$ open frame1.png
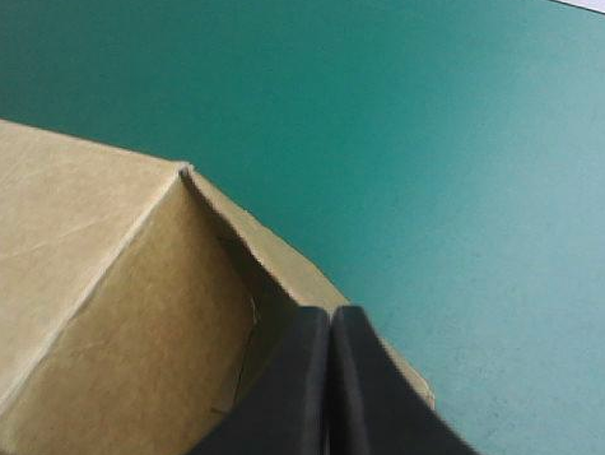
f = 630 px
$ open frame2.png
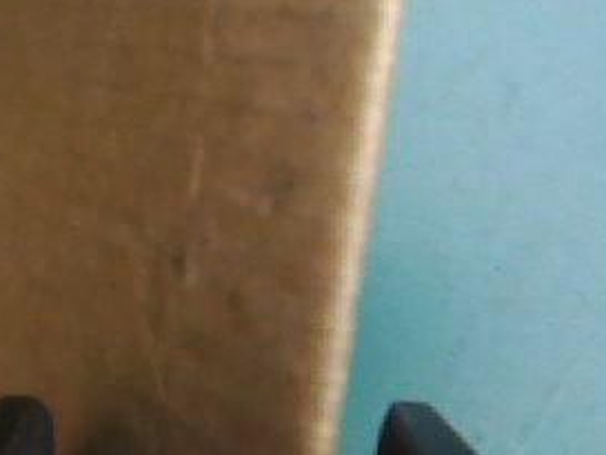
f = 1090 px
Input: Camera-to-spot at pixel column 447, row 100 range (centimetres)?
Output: 19.4
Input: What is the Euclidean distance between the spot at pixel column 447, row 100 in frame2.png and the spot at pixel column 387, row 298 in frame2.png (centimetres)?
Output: 3.6
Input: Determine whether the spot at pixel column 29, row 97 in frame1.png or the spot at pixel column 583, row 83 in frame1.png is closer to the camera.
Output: spot at pixel column 583, row 83 in frame1.png
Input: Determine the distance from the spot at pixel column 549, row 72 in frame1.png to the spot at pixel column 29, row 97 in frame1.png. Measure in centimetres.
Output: 41.3
